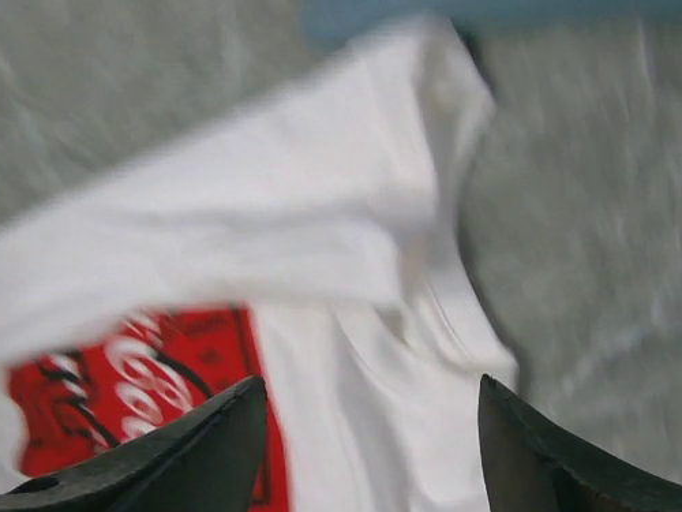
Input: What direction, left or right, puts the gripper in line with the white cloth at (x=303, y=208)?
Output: Looks like left.
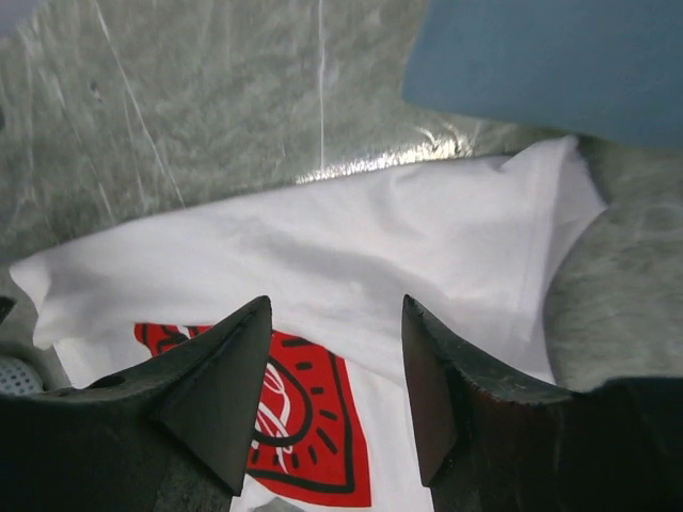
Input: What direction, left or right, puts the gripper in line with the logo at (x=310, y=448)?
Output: Looks like left.
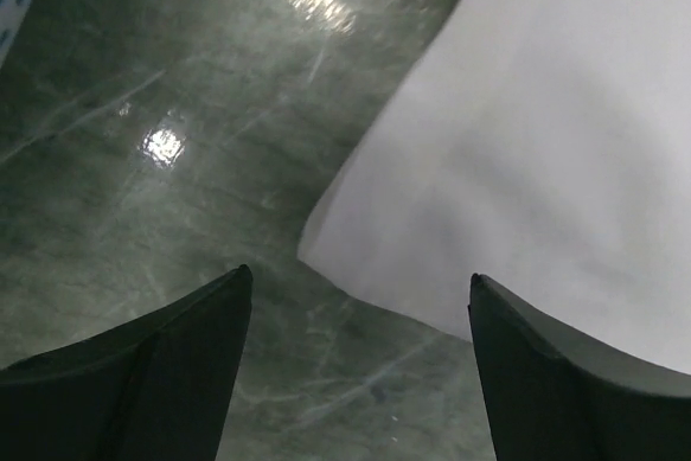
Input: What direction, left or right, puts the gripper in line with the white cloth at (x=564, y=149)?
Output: Looks like right.
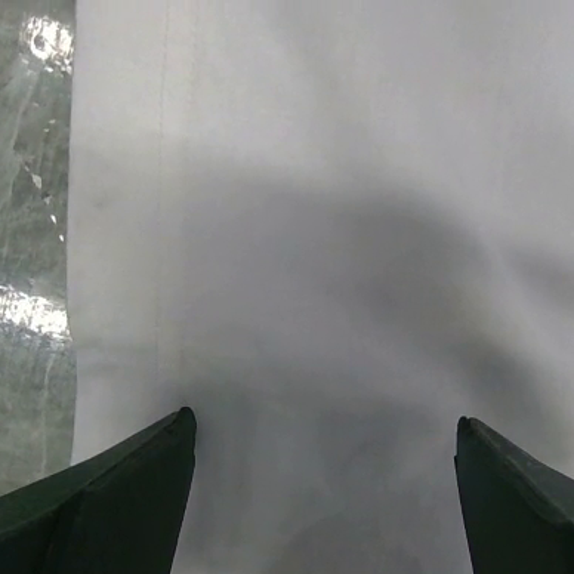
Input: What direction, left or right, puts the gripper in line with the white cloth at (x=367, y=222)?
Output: Looks like right.
